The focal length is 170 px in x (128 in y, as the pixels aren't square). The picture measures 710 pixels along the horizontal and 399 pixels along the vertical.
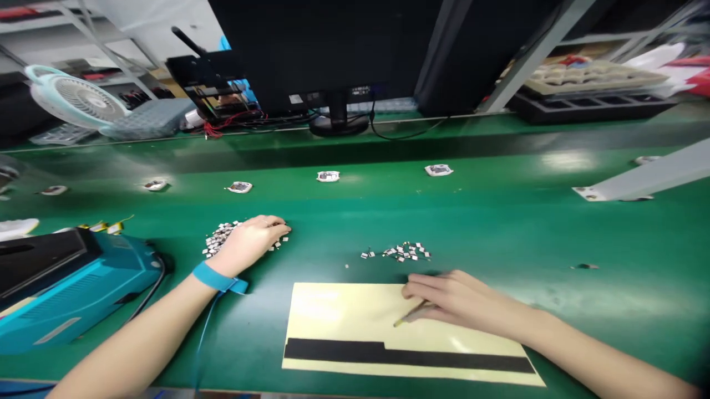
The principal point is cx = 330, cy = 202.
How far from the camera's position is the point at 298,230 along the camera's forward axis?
1.029 ft

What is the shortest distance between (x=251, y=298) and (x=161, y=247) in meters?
0.216

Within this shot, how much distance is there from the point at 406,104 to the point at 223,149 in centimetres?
73.1

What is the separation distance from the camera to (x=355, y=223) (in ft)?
1.013

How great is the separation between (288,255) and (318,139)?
1.892 feet

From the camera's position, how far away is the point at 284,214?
34.4 centimetres

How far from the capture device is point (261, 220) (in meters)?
0.271

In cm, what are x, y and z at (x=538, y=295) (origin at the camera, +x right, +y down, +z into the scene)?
(27.0, 16.1, 22.3)

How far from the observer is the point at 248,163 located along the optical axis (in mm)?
782

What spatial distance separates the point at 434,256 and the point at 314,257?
7.31 inches

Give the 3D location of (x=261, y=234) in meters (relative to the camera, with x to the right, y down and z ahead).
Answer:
(-0.098, 0.059, 0.243)

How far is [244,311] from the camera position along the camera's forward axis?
238 millimetres

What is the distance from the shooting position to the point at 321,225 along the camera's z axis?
314 mm

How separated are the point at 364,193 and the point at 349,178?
71mm

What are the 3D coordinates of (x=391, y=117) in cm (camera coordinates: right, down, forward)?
(20.6, -38.3, 58.0)

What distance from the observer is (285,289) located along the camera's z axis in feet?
0.829

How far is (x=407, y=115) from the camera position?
57.8cm
